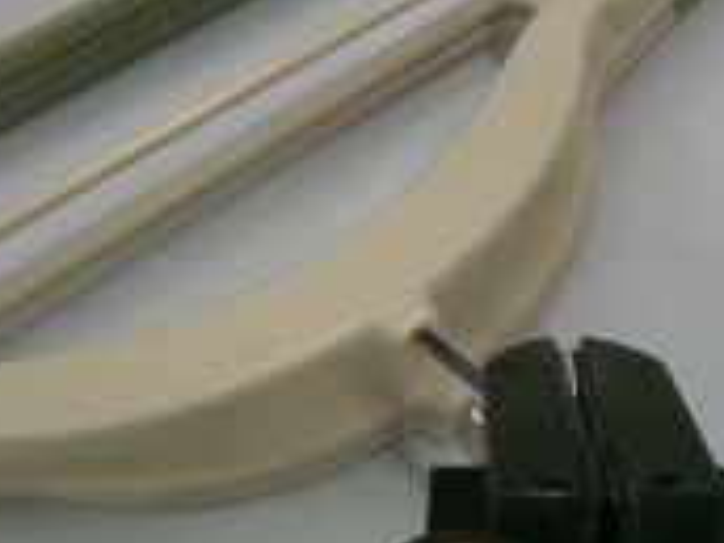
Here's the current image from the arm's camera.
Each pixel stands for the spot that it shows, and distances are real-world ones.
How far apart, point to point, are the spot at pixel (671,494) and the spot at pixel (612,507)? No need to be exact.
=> 6 mm
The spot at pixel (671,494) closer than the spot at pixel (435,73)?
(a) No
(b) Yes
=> b
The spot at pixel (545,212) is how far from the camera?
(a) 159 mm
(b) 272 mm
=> a
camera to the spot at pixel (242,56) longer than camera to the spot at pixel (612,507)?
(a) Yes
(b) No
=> a
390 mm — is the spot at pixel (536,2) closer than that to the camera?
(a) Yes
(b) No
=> a
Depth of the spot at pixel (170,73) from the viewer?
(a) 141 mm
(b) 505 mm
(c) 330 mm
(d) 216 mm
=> d
